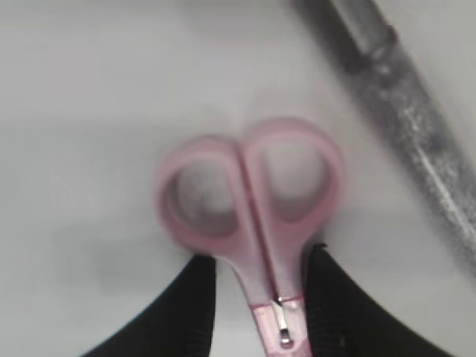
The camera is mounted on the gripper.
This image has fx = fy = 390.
**Question:** What's the distance between the gripper's fingertips and the pink scissors at pixel (263, 244) (centimeters)? Round it. Reply in plain English.
**Answer:** Straight-line range from the fingertips to the pink scissors at pixel (263, 244): 1 cm.

